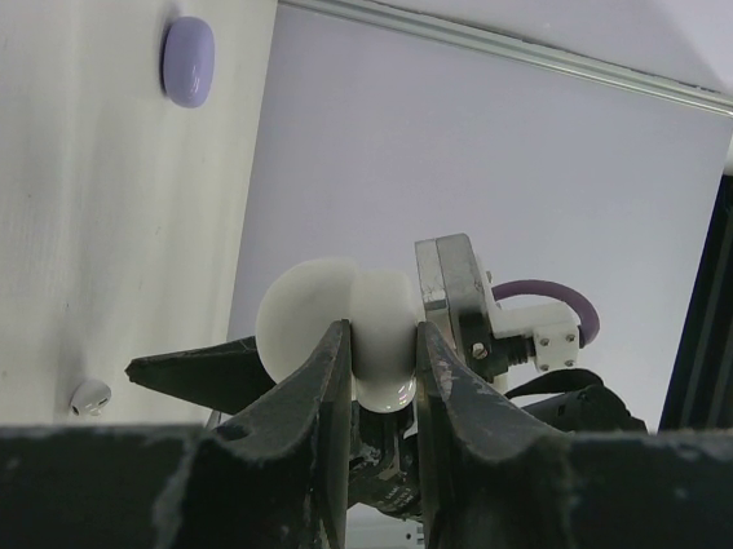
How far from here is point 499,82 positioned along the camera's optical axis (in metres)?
0.894

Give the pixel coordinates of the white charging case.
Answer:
(309, 326)

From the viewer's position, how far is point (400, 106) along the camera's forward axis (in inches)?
34.68

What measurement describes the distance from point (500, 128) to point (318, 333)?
0.847m

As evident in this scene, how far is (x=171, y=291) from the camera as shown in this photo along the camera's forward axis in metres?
0.385

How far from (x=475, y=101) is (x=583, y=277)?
405mm

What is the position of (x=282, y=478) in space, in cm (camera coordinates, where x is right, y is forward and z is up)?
(-0.8, 4.7, -1.9)

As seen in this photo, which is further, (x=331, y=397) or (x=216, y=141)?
(x=216, y=141)

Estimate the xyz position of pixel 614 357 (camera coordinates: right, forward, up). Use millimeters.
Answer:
(514, 1019, -171)

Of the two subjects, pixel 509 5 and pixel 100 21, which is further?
pixel 509 5

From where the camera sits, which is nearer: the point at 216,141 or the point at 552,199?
the point at 216,141

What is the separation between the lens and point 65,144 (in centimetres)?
18.1

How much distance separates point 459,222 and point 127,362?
2.353 feet

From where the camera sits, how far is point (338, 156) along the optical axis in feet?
2.895

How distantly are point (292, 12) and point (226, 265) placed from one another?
452 millimetres

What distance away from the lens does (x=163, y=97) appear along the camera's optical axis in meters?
0.283

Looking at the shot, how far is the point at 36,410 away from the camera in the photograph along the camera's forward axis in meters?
0.194

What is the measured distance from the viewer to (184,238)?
40.2cm
